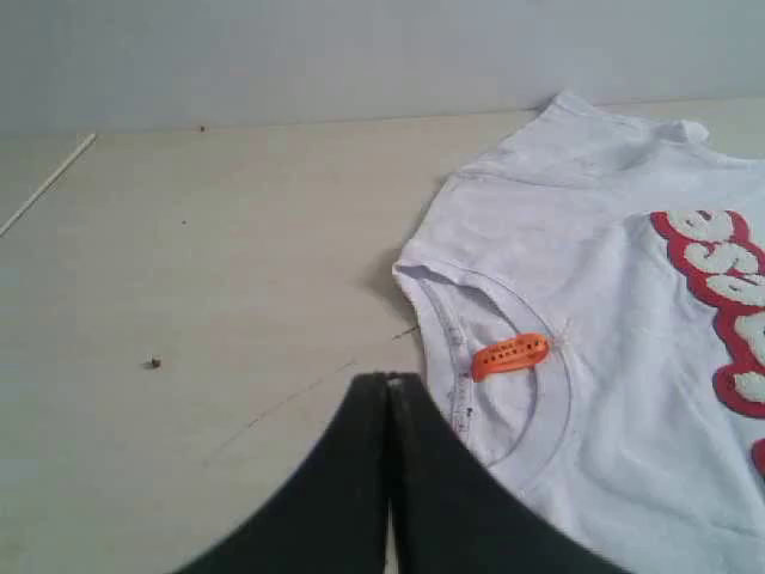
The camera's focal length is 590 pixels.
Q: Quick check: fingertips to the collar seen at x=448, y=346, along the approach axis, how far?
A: Roughly 23 centimeters.
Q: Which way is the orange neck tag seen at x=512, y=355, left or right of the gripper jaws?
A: Right.
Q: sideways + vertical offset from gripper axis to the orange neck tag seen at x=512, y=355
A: You'd move 8 centimeters right and 10 centimeters down.
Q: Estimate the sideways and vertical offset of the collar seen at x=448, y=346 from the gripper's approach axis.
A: It's 4 centimeters right and 11 centimeters down in the gripper's frame.
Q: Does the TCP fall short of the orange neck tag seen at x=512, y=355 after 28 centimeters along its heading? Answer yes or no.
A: No
